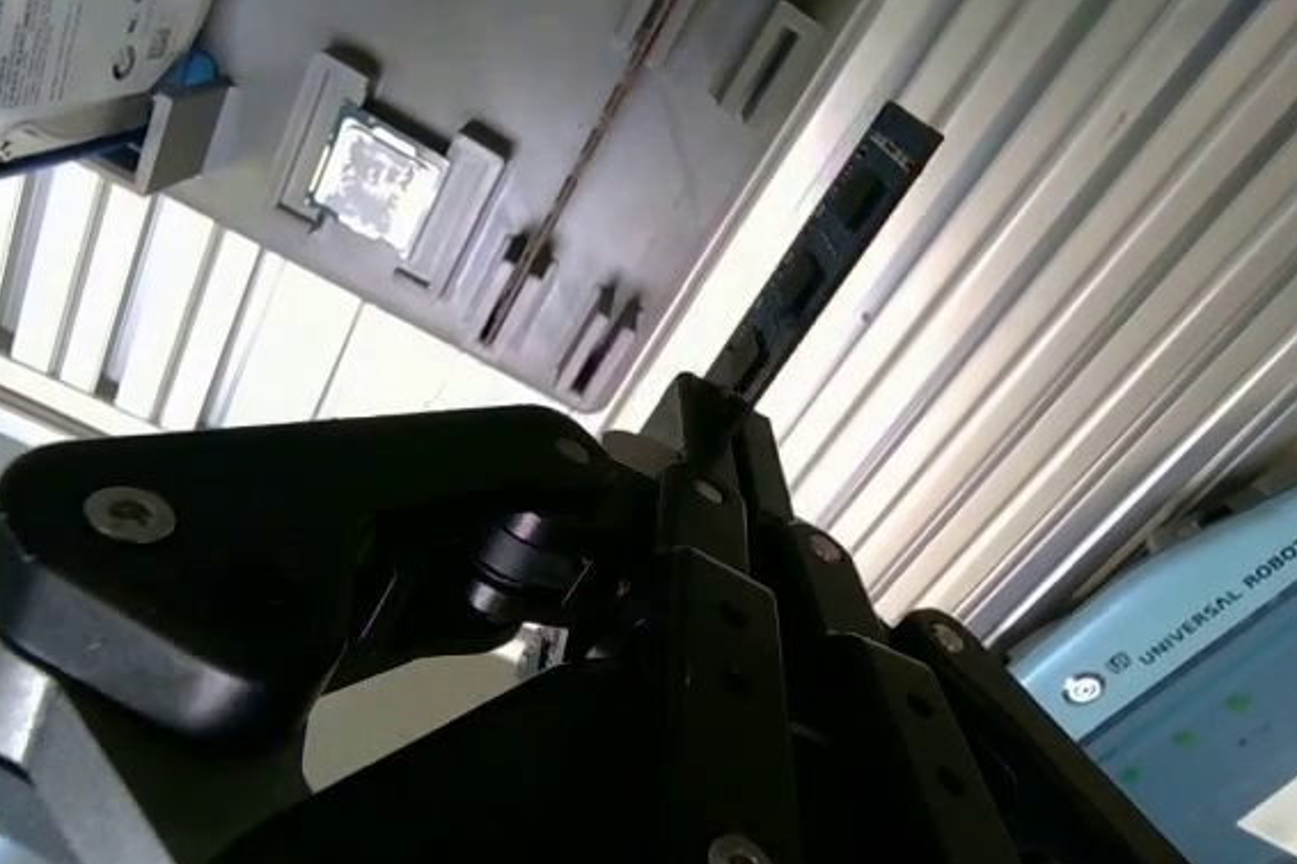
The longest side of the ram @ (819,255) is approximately 5.2 centimeters.
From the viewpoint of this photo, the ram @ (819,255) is 14.6 centimeters away.
